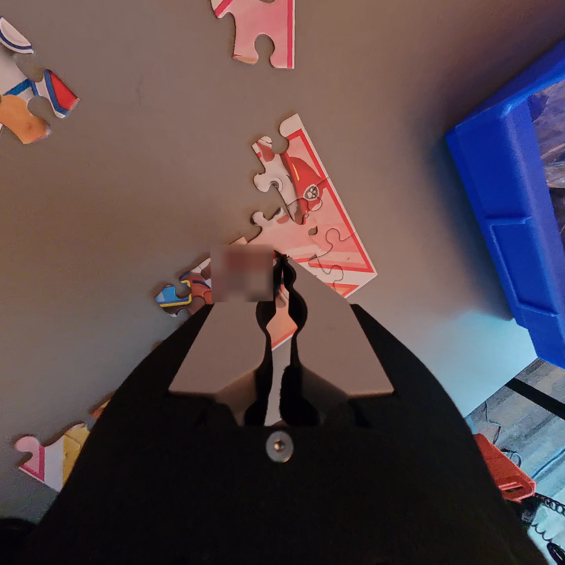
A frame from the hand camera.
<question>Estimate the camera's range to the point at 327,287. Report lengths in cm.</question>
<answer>10.5cm</answer>
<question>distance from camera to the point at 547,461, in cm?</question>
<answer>166.5cm</answer>
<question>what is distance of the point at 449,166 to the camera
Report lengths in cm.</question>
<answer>16.8cm</answer>
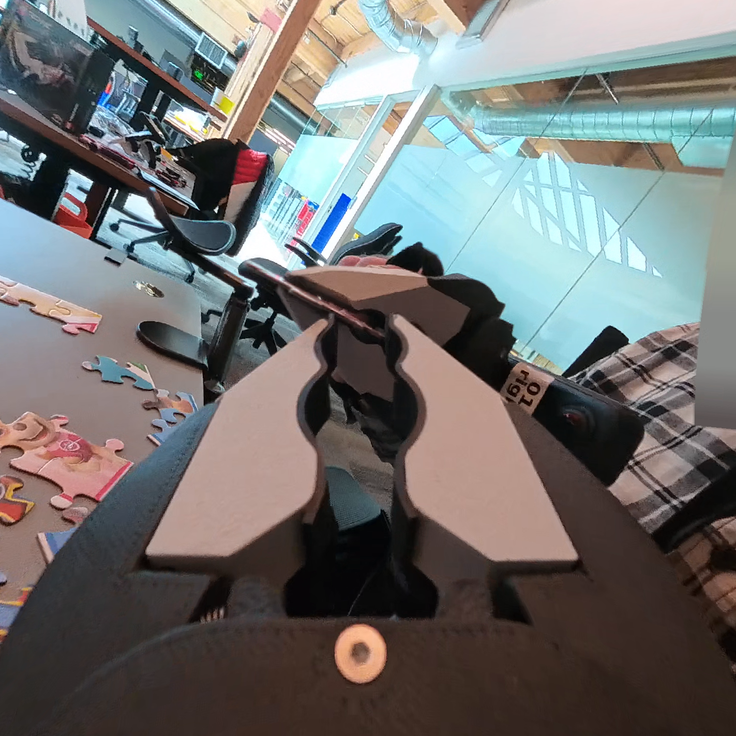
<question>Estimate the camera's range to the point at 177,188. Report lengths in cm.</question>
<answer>161.6cm</answer>
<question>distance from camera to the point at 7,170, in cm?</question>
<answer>198.5cm</answer>
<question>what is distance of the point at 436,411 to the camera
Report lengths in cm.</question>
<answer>9.2cm</answer>
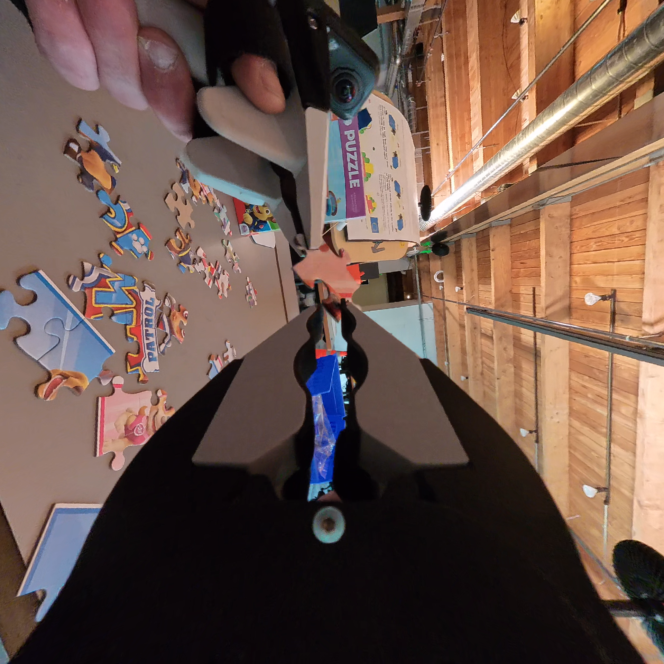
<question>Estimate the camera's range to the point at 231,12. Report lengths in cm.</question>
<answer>11.4cm</answer>
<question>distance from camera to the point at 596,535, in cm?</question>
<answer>338.6cm</answer>
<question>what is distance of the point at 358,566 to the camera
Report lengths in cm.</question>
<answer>4.4cm</answer>
